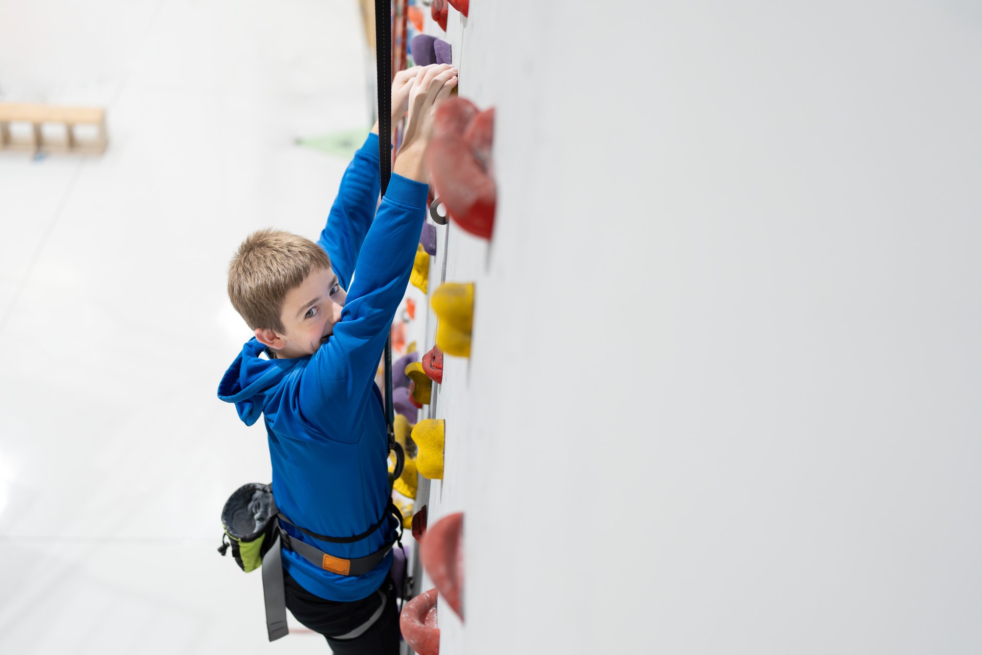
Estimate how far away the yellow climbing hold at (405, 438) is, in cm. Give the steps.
Edge pixels: (401, 413), (408, 456)
Real size ~ 8.2 cm
Size in the image = sqrt((408 - 401)**2 + (456 - 413)**2) = 44 px
Focal length ~ 710 px
Depth = focal length * real size / size in the image = 710 * 8.2 / 44 = 132.3 cm
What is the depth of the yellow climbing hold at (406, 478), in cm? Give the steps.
Edge pixels: (414, 459), (402, 494)
Real size ~ 6.9 cm
Size in the image = sqrt((414 - 402)**2 + (494 - 459)**2) = 37 px
Depth = focal length * real size / size in the image = 710 * 6.9 / 37 = 132.4 cm
